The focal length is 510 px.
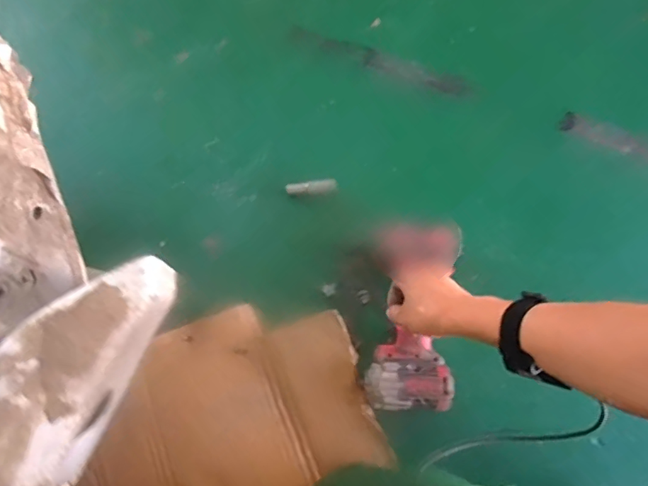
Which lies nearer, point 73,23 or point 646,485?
point 646,485

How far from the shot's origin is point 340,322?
28.04 inches

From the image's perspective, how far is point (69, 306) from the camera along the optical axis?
0.274 m

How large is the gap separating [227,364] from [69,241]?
1.325ft

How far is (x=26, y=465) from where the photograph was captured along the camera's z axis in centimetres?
25.1

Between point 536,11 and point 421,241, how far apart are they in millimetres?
720

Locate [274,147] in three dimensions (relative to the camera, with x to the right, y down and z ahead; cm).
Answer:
(-8.5, -16.2, 87.5)

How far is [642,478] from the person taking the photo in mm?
689

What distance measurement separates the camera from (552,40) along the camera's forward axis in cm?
116.0

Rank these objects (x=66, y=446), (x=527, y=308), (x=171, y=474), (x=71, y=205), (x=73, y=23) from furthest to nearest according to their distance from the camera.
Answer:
(x=73, y=23) → (x=71, y=205) → (x=171, y=474) → (x=527, y=308) → (x=66, y=446)

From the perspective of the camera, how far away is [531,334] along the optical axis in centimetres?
45.8

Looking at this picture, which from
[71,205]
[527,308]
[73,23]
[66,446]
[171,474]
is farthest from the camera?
[73,23]

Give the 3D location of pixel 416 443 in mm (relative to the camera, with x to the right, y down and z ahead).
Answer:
(126, 277, 696)

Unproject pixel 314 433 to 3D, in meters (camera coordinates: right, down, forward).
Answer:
(-0.013, 0.269, 0.708)

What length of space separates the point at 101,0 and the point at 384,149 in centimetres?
61.5

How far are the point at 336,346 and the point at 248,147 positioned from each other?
0.386m

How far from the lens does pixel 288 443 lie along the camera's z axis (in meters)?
0.705

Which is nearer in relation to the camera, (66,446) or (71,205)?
(66,446)

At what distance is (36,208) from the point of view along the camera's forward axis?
0.340 meters

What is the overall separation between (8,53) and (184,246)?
0.510m

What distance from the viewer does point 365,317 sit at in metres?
0.760

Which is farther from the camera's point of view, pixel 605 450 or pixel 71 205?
pixel 71 205

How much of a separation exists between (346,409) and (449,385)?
0.480ft
